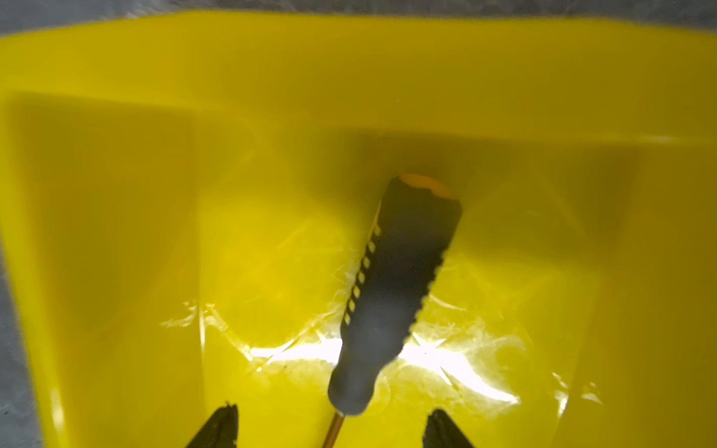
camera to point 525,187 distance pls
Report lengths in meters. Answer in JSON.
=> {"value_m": 0.125}
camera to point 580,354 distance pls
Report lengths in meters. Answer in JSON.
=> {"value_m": 0.138}
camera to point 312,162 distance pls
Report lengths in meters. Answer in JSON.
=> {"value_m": 0.133}
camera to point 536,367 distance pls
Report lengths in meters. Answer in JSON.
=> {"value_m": 0.143}
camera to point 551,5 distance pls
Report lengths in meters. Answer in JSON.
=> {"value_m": 0.113}
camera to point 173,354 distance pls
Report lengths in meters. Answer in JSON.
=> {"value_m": 0.140}
